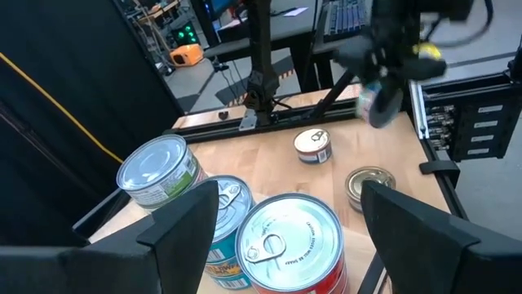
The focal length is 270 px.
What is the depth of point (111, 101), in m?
1.728
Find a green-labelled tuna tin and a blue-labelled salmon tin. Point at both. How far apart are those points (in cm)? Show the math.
Green-labelled tuna tin: pixel (158, 171), depth ≈ 27.9 cm
Blue-labelled salmon tin: pixel (236, 200), depth ≈ 26.3 cm
Offset across the image ≈ 8.9 cm
Depth offset = 27.9 − 26.3 = 1.6 cm
Straight-line distance = √(offset across the image² + depth offset²) = √(8.9² + 1.6²) = 9.0 cm
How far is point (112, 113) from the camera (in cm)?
175.9
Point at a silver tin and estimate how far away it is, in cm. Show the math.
Location: (289, 239)
Edges: (236, 242), (342, 242)
Apparent size = 342 − 236 = 106 px
Actual size ≈ 8.6 cm
Depth = focal length × actual size / apparent size = 270 × 8.6 / 106 = 21.9 cm
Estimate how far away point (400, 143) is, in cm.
59.1
